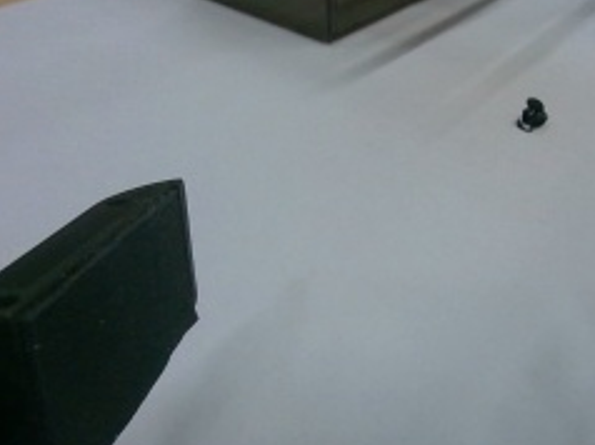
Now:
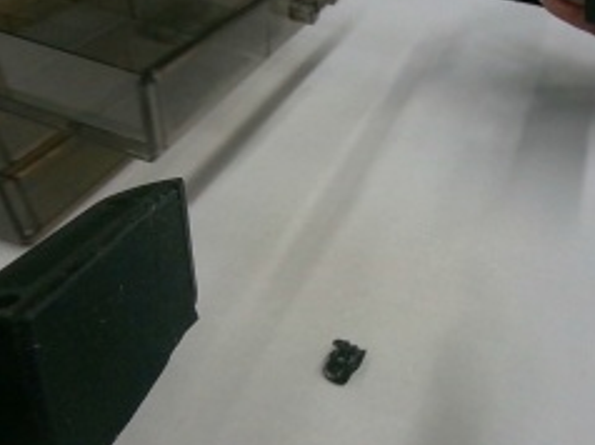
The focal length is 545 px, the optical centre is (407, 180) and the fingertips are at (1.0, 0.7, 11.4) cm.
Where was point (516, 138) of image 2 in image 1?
out of view
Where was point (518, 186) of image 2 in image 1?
out of view
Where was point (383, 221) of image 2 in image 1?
[569, 67]
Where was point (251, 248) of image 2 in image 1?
[468, 64]
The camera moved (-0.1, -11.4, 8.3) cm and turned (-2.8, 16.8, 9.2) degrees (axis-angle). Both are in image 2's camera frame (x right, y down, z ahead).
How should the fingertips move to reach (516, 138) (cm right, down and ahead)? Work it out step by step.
Match in image 1: out of view, so can't triangulate
Estimated depth ≈ 33.2 cm
Right of the camera = (x − centre x) × depth / focal length = (516 − 407) × 33.2 / 545 = 6.6 cm
Down from the camera = (y − centre y) × depth / focal length = (138 − 180) × 33.2 / 545 = -2.6 cm
Offset = (right, down, depth) − fingertips = (6.6, -2.6, 33.2) − (1.0, 0.7, 11.4) = (5.6, -3.3, 21.8) cm
Between the fingers? no
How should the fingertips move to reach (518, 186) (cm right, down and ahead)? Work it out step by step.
Match in image 1: out of view, so can't triangulate
Estimated depth ≈ 29.8 cm
Right of the camera = (x − centre x) × depth / focal length = (518 − 407) × 29.8 / 545 = 6.1 cm
Down from the camera = (y − centre y) × depth / focal length = (186 − 180) × 29.8 / 545 = 0.3 cm
Offset = (right, down, depth) − fingertips = (6.1, 0.3, 29.8) − (1.0, 0.7, 11.4) = (5.1, -0.4, 18.4) cm
Between the fingers? no
